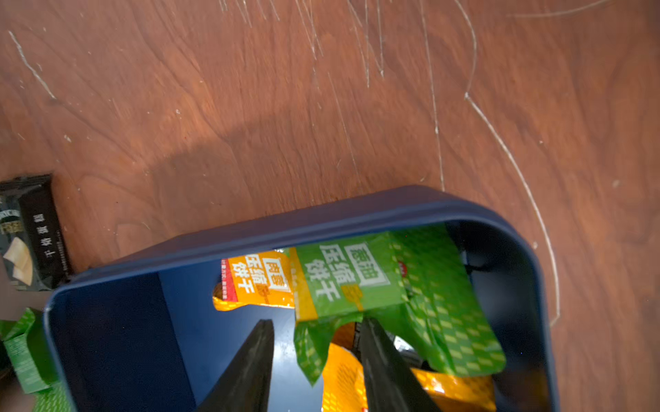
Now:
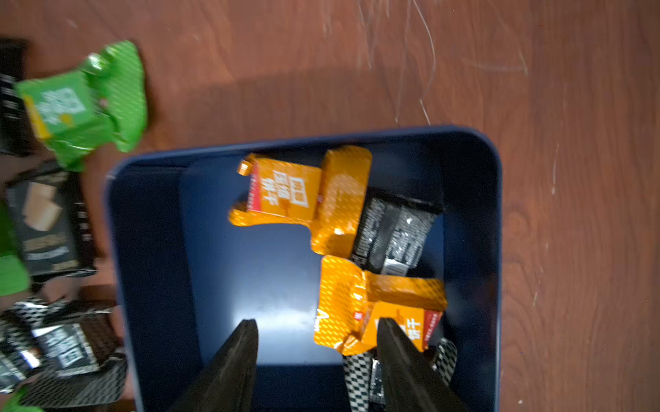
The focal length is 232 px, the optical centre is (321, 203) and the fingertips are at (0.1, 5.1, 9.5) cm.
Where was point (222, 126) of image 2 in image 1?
[217, 192]
